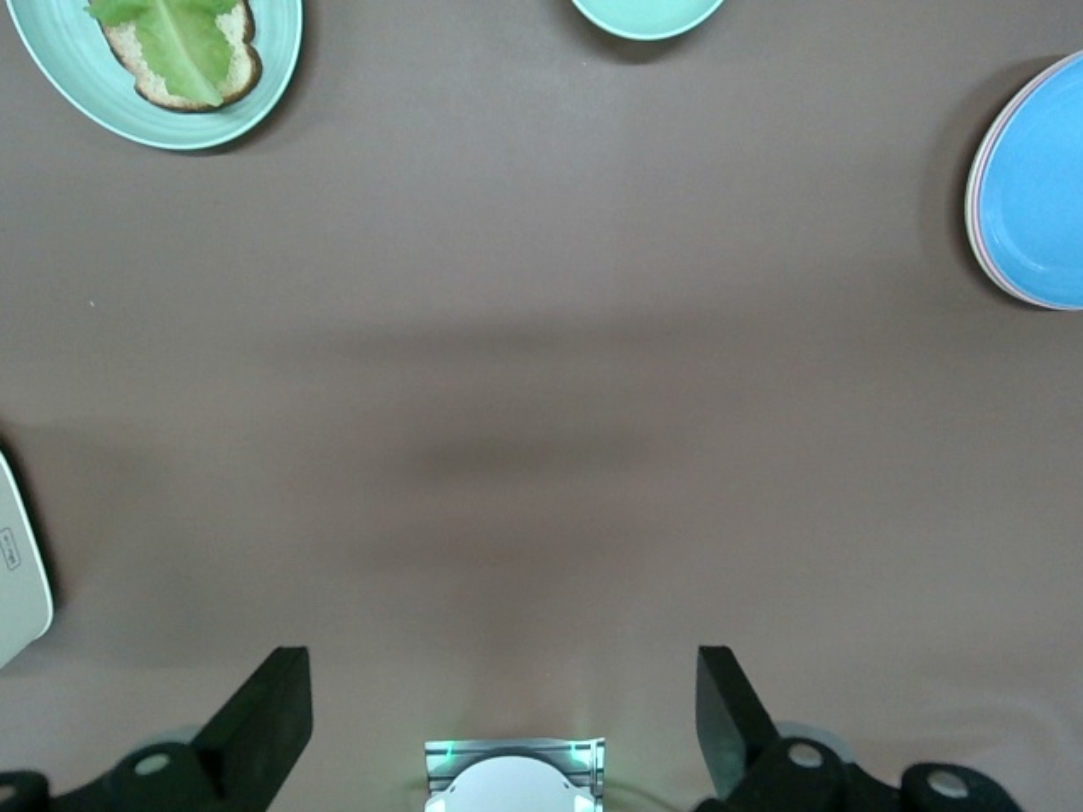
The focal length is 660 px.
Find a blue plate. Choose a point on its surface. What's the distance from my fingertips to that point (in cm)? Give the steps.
Where the fingertips would meet: pixel (505, 661), depth ≈ 16.4 cm
Blue plate: pixel (1036, 178), depth ≈ 51.9 cm
Ahead = object depth - fingertip depth = 51.9 - 16.4 = 35.5 cm
Right of the fingertips ≈ 40.2 cm
Down from the fingertips ≈ -25.0 cm
Straight-line distance = sqrt(ahead^2 + right^2 + down^2) = sqrt(35.5^2 + 40.2^2 + (-25.0)^2) = 59.2 cm
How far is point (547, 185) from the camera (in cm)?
52.4
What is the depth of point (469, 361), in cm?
56.7
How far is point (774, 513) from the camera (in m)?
0.625
